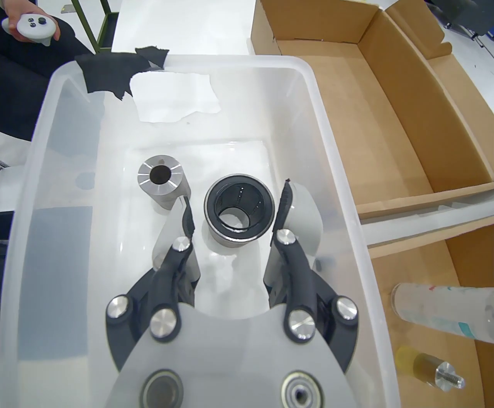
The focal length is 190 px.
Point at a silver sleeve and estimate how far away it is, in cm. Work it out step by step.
Pixel: (161, 186)
Edge pixels: (145, 192), (183, 169)
Size in the image = √((183 − 145)² + (192 − 169)²) = 44 px
Actual size ≈ 3.6 cm
Depth = focal length × actual size ÷ size in the image = 190 × 3.6 ÷ 44 = 15.5 cm
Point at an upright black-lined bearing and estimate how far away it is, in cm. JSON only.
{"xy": [239, 211], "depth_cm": 18.9}
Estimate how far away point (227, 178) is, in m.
0.14
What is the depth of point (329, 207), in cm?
12.3
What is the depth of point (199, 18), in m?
0.31
